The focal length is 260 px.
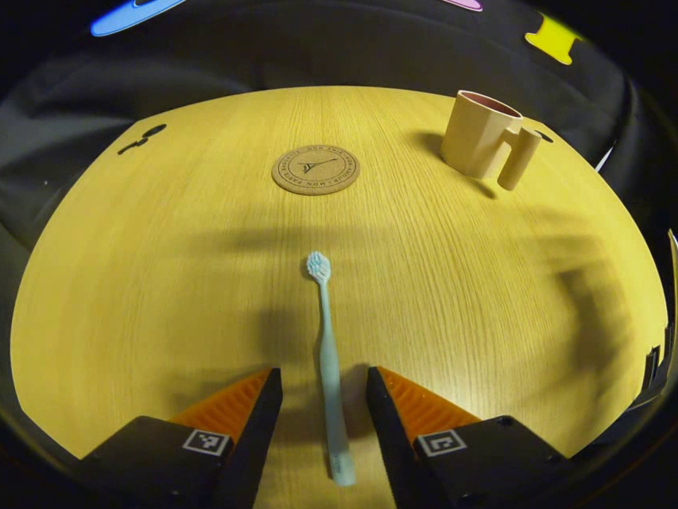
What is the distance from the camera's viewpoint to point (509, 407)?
4.73 inches

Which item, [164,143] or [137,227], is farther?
[164,143]

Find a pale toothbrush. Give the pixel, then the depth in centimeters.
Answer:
(327,363), 13.8 centimeters

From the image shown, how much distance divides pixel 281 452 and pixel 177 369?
9.3 cm

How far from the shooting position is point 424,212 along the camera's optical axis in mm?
219

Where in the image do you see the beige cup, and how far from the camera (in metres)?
(480, 142), 0.212 metres

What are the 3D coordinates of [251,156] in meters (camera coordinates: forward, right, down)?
(0.265, -0.100, -0.131)

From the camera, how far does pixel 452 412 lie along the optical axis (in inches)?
3.27

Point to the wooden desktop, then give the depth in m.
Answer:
[151, 291], 0.162 m

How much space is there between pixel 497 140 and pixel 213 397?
1.065 ft

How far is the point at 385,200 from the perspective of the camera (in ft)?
0.737

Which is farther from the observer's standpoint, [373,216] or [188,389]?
[373,216]

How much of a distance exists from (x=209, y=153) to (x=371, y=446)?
14.61 inches

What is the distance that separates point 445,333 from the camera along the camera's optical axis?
156 millimetres

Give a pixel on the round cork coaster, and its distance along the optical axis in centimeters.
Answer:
(315,169), 24.6 centimeters

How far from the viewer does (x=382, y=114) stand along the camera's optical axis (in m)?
0.343

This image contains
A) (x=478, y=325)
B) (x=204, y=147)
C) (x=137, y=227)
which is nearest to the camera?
(x=478, y=325)

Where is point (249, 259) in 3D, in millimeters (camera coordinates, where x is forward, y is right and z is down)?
(184, -67, 4)

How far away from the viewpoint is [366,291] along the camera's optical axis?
6.81 inches

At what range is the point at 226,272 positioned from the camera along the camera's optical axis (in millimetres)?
177

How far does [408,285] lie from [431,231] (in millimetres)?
64
